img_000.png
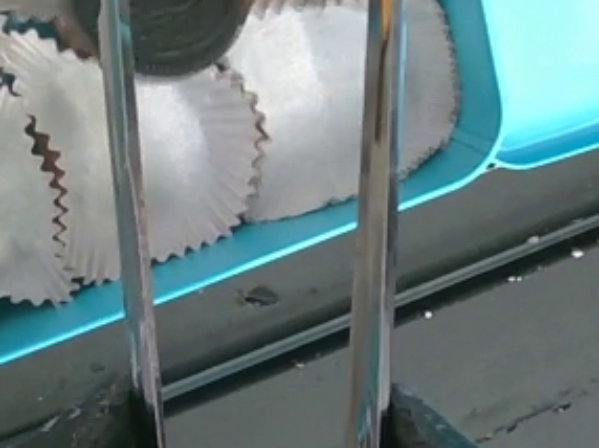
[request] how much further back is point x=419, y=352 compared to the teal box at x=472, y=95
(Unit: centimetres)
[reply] about 7.3 cm
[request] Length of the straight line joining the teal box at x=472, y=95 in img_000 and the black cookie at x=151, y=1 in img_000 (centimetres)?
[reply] about 9.1 cm
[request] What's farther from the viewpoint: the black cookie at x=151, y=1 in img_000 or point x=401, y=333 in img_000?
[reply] point x=401, y=333 in img_000
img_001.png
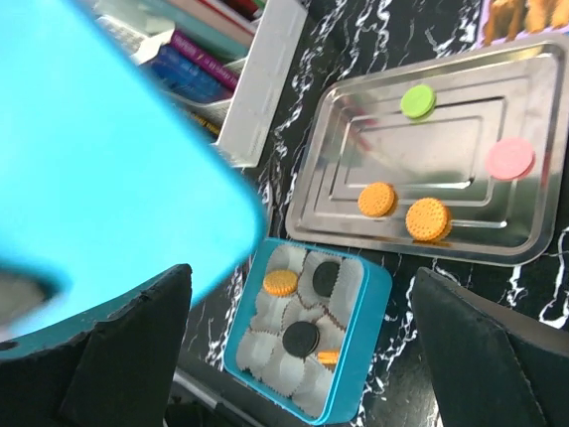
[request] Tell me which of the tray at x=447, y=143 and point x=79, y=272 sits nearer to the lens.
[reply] point x=79, y=272
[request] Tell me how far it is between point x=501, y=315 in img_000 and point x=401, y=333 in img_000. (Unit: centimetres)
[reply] about 4.1 cm
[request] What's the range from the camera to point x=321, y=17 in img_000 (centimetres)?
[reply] about 23.4 cm
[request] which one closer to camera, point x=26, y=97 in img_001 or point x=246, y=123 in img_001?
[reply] point x=26, y=97 in img_001
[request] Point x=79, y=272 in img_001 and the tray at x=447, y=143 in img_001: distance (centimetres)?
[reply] about 40.6 cm
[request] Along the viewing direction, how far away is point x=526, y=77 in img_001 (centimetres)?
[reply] about 41.7 cm
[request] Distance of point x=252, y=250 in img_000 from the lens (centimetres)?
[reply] about 23.5 cm
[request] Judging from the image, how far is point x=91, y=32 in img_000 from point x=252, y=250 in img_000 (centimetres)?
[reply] about 7.3 cm
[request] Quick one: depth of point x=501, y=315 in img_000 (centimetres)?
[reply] about 31.1 cm
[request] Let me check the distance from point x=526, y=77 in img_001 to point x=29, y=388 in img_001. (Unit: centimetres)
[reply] about 50.1 cm
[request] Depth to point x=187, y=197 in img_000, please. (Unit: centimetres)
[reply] about 23.8 cm
